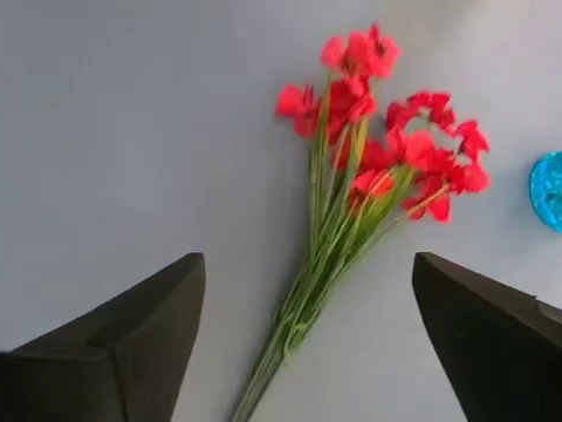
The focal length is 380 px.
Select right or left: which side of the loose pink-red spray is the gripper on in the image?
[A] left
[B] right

A

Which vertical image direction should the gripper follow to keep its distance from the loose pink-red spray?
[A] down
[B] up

A

